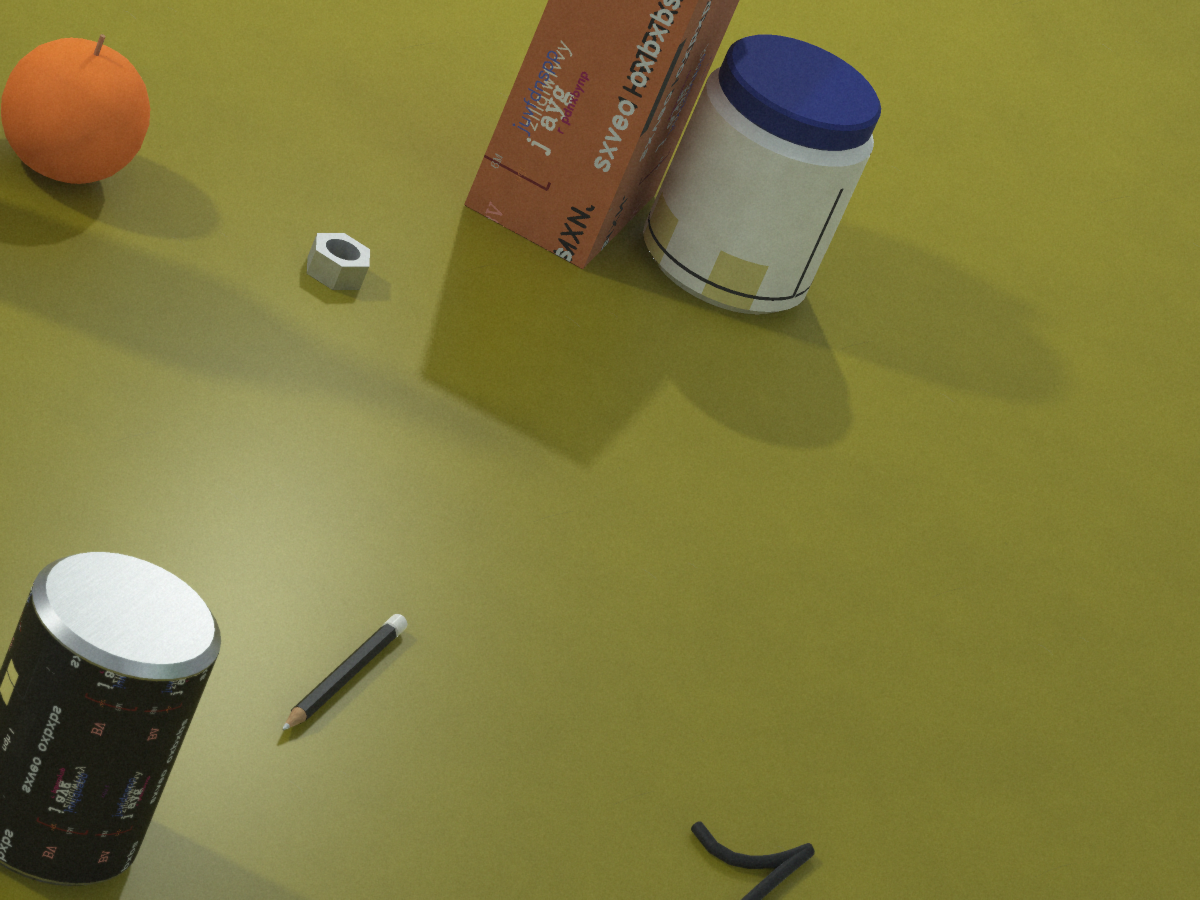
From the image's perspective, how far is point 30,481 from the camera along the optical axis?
2.354 metres

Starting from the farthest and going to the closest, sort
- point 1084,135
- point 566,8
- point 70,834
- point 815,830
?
1. point 1084,135
2. point 566,8
3. point 815,830
4. point 70,834

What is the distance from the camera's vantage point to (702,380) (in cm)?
261.6

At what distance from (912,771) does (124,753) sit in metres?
0.439

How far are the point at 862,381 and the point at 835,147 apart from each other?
0.116 meters

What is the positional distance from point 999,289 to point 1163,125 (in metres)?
0.254

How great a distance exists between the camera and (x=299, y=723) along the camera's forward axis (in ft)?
7.473

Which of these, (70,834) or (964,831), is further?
(964,831)

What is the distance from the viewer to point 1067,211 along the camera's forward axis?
2.884 m

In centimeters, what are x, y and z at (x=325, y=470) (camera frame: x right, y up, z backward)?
(-11.9, -0.9, -244.1)

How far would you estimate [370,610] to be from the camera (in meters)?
2.366

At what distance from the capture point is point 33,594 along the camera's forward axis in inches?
82.74

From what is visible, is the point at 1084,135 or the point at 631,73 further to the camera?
the point at 1084,135

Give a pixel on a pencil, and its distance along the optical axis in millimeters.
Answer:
(346,670), 2311 millimeters

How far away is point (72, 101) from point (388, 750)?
15.29 inches

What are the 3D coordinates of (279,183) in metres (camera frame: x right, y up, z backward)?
(-0.149, 0.124, -2.624)

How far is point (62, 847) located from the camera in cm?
212.6

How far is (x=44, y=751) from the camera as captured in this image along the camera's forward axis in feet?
6.906

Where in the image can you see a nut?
(338, 261)
